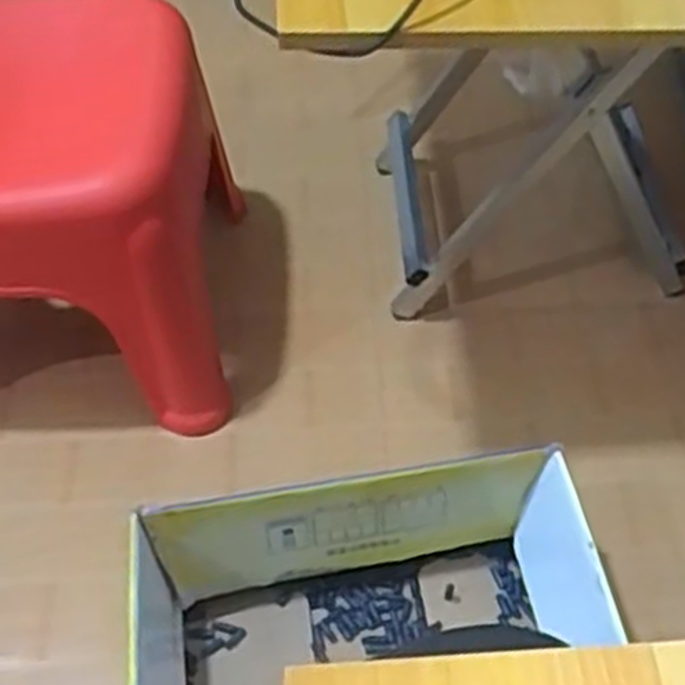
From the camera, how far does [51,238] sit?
0.914 metres

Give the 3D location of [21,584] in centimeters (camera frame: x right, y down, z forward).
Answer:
(-31.3, 23.8, 97.8)

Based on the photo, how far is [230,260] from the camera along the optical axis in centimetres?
123.0

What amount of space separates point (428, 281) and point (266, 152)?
0.373m

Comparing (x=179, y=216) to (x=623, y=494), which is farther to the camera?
(x=623, y=494)

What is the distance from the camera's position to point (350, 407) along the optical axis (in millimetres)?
1126

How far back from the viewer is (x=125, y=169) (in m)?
0.899

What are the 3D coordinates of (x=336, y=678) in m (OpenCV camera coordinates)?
(-0.002, 0.139, 0.401)

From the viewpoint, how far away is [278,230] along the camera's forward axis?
128.7cm

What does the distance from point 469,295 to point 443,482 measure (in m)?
0.409

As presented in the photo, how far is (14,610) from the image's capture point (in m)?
0.958

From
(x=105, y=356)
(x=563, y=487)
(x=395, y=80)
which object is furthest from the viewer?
(x=395, y=80)

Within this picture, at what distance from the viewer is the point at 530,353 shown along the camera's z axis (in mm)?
1145

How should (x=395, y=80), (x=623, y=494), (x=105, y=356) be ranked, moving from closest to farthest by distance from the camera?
(x=623, y=494), (x=105, y=356), (x=395, y=80)

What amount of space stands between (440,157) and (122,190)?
2.053 ft

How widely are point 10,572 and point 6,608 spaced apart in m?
0.041

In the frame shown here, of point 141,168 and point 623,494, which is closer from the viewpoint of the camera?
point 141,168

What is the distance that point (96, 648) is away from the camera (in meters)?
0.926

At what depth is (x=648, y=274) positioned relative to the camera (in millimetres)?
1250

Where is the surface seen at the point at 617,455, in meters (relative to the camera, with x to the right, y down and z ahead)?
(0.305, 0.126, 1.065)

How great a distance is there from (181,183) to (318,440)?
1.132 ft

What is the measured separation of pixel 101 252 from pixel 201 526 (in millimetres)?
272

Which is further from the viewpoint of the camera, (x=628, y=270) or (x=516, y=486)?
(x=628, y=270)
